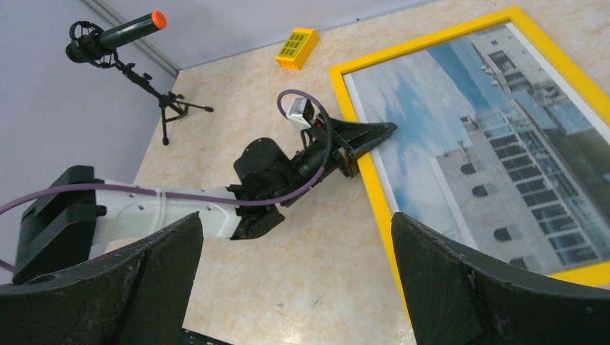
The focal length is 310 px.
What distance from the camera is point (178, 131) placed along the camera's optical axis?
2.852 feet

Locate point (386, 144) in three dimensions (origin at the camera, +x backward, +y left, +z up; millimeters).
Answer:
(-475, -124, 46)

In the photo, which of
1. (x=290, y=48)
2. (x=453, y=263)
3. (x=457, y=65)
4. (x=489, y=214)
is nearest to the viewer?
(x=453, y=263)

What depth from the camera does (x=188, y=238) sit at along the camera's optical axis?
0.126 meters

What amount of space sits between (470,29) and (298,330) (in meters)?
0.579

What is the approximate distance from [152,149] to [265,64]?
406 millimetres

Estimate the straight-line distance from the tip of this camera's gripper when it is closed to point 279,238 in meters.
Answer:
0.435

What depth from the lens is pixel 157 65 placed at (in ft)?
3.303

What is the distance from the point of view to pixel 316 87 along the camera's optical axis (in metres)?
0.691

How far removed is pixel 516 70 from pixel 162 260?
56.2cm

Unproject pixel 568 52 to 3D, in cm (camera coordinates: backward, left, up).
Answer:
(-47.1, -40.4, 18.8)

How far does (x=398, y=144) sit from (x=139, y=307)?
1.430ft

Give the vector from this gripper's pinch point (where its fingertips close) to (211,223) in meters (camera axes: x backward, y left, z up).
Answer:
(-0.258, 0.119, -0.044)

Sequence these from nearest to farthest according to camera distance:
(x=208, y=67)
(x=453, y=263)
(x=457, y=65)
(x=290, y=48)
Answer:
(x=453, y=263) < (x=457, y=65) < (x=290, y=48) < (x=208, y=67)

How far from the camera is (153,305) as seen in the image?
3.80 inches

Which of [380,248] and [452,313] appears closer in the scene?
[452,313]

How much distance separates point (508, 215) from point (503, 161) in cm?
8.0

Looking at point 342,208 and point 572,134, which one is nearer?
point 572,134

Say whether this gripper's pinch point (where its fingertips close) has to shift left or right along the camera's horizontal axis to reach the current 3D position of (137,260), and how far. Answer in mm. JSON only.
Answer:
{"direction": "left", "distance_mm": 44}

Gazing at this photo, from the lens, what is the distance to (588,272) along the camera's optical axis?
329 millimetres

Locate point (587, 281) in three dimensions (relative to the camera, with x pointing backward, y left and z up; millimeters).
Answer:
(-324, -297, -113)

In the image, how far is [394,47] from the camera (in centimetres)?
57.0

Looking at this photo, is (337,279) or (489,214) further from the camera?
(337,279)

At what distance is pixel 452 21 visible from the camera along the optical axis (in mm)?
594

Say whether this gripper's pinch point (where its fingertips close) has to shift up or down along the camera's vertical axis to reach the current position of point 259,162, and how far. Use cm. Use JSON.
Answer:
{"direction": "up", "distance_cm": 3.6}

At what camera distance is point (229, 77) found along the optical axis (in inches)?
34.10

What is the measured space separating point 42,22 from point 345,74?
0.750 metres
